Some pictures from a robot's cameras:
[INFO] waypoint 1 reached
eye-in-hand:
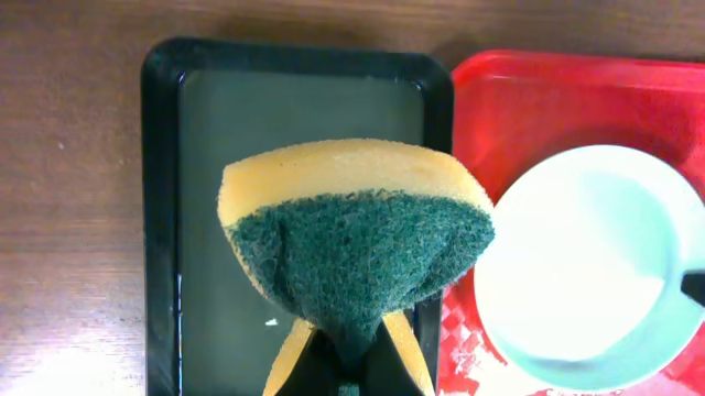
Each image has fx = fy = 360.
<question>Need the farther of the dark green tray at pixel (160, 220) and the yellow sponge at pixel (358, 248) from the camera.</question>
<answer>the dark green tray</answer>
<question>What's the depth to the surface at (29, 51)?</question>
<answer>237 mm</answer>
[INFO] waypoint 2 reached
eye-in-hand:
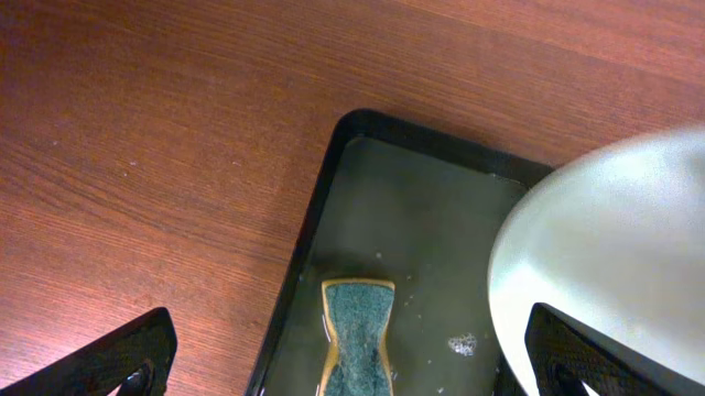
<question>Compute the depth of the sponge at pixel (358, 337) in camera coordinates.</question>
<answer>259 mm</answer>
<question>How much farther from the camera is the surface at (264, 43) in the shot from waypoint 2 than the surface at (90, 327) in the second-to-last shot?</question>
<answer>81 mm</answer>
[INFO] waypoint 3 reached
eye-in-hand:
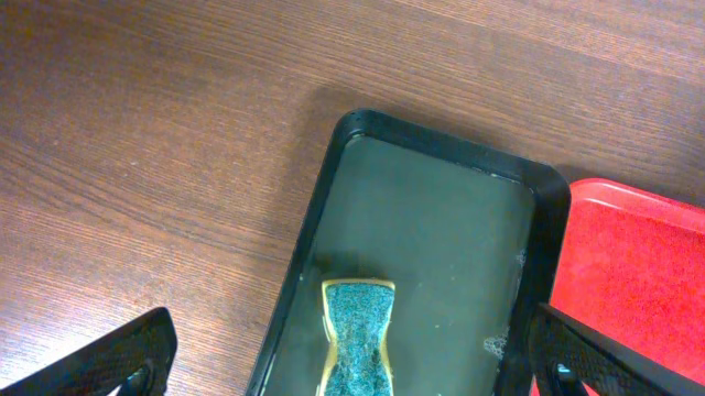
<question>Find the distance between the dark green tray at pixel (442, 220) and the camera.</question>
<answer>303 mm</answer>
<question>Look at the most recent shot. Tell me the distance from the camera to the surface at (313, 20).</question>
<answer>342 mm</answer>
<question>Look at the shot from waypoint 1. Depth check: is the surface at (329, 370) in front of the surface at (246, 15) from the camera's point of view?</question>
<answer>yes</answer>
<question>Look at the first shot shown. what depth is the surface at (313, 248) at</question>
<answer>69 mm</answer>
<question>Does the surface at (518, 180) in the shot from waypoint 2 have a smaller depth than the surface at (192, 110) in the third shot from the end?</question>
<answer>no</answer>
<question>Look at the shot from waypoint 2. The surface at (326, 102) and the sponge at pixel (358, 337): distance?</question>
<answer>201 mm</answer>
